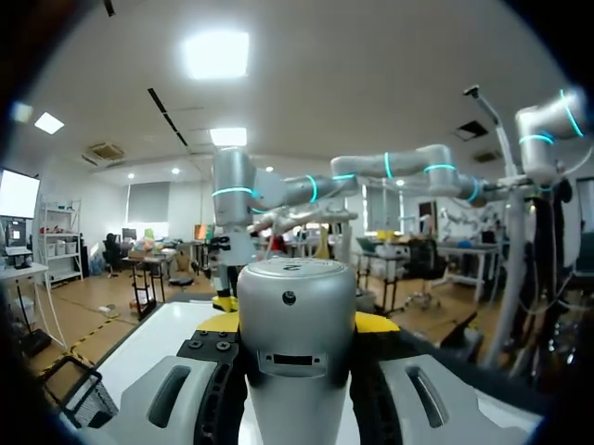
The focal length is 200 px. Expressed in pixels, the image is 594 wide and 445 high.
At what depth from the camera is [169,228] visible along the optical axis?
4042 millimetres

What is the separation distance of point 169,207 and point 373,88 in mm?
4850

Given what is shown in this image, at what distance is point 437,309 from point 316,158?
12.128 ft

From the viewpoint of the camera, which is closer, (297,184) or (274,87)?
(297,184)

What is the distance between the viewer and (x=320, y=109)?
2.33 m

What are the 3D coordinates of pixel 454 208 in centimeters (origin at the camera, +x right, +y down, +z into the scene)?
(322.7, -45.3, 322.8)

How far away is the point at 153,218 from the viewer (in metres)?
3.92

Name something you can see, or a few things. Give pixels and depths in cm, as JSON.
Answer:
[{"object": "probe", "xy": [297, 315], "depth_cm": 6.5}]

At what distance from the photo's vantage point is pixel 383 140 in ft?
10.17

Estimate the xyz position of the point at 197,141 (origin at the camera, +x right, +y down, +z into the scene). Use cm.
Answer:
(-187.9, -159.0, 292.8)

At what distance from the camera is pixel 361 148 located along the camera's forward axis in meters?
3.54

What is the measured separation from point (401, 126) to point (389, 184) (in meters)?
2.21

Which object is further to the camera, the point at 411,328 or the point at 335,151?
the point at 335,151

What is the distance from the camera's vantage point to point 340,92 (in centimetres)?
191.5

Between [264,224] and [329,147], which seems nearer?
[264,224]

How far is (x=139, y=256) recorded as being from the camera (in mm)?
1507

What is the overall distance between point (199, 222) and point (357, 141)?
12.851 feet

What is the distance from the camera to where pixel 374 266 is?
388.5cm
